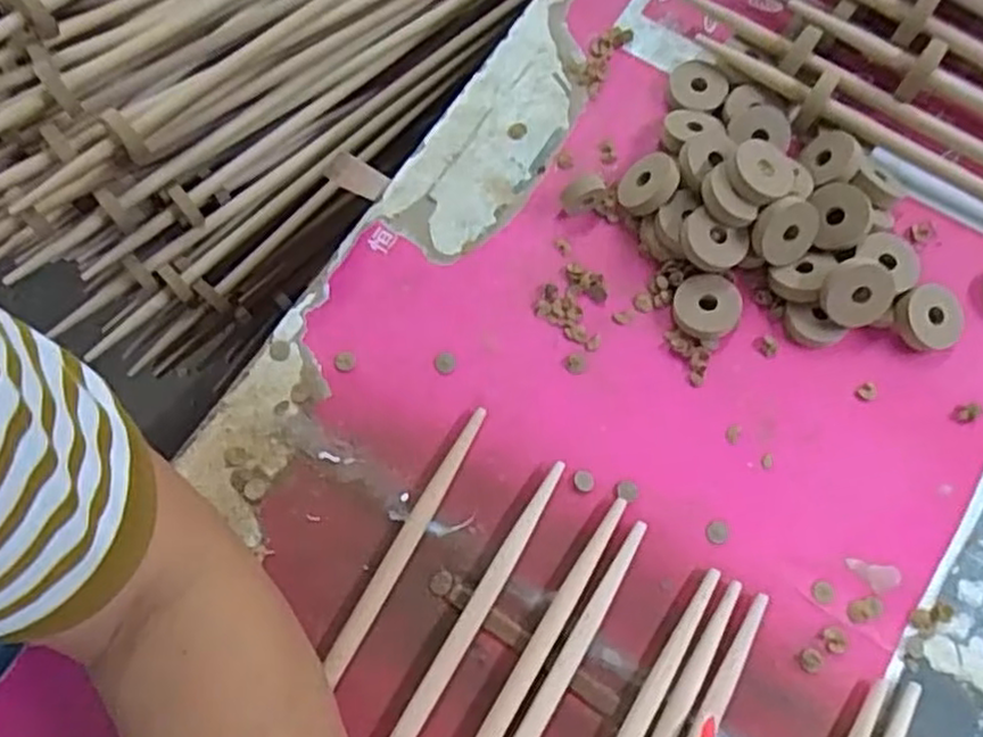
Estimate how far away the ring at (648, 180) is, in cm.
42.3
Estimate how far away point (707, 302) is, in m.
0.409
